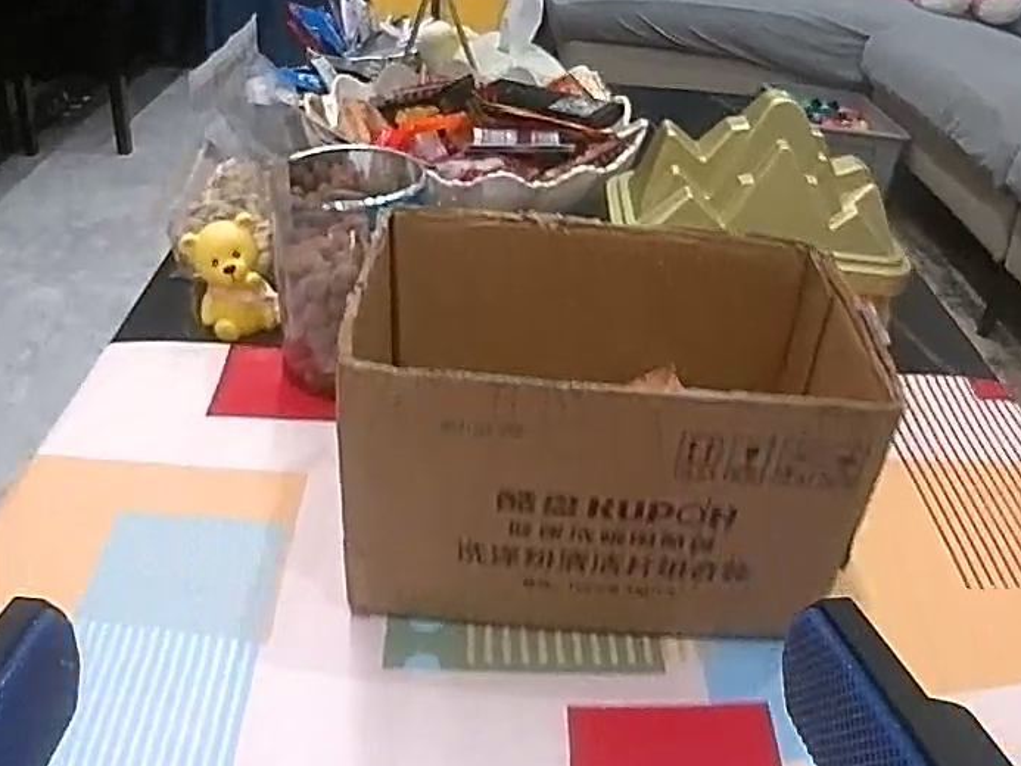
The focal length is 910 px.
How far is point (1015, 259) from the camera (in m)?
1.32
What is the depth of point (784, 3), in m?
1.91
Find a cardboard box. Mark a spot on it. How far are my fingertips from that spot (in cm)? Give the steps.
Where the fingertips would meet: pixel (429, 589), depth ≈ 13.1 cm
Cardboard box: pixel (517, 479), depth ≈ 37.0 cm
Ahead = object depth - fingertip depth = 37.0 - 13.1 = 23.9 cm
Right of the fingertips ≈ 3.6 cm
Down from the fingertips ≈ 1.7 cm
Straight-line distance = sqrt(ahead^2 + right^2 + down^2) = sqrt(23.9^2 + 3.6^2 + 1.7^2) = 24.2 cm
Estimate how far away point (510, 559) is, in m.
0.40
